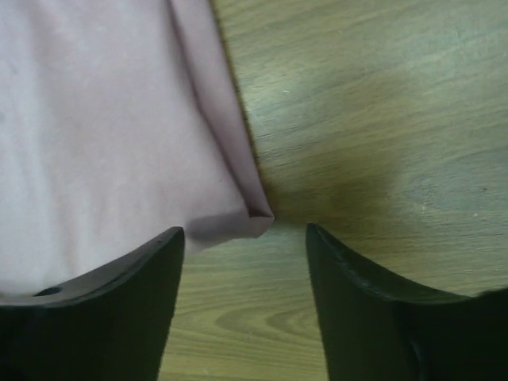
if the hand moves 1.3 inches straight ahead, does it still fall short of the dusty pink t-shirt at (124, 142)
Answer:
Yes
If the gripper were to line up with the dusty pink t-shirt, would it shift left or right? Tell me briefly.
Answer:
Should be left.
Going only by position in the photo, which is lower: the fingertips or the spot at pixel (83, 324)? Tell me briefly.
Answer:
In the photo, the spot at pixel (83, 324) appears lower than the fingertips.
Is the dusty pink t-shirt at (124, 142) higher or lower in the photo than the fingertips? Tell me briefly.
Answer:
The dusty pink t-shirt at (124, 142) is higher in the photo.
